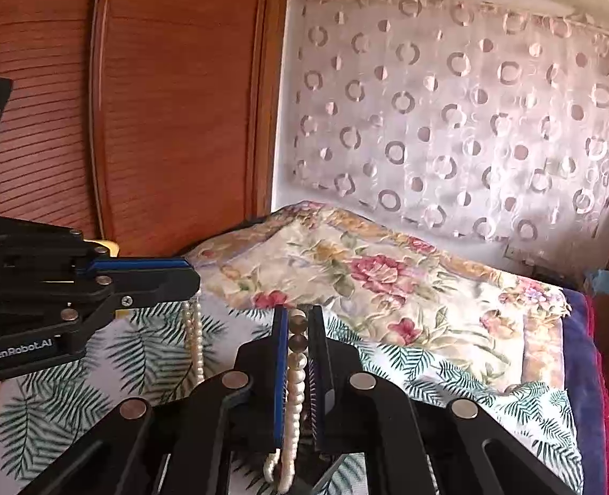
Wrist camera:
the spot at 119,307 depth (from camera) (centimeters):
12.2
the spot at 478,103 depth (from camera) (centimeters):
158.5
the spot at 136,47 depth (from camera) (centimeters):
72.0
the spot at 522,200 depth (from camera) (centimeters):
164.7
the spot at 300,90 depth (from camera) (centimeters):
211.5
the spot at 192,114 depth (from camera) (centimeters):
101.4
